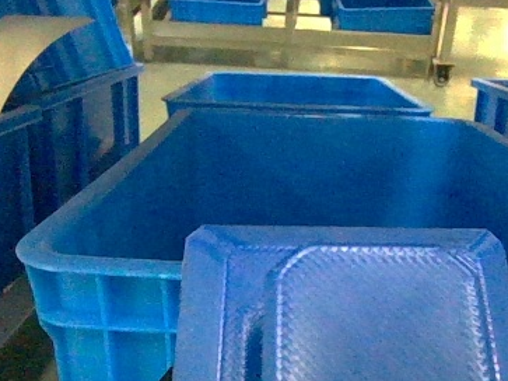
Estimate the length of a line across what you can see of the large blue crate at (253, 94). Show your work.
Actual size ≈ 34.1 cm
Edge pixels: (170, 94), (406, 94)
Size in the image = 406 - 170 = 236 px
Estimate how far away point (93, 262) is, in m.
0.224
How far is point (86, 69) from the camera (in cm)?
76.8
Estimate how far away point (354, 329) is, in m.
0.062
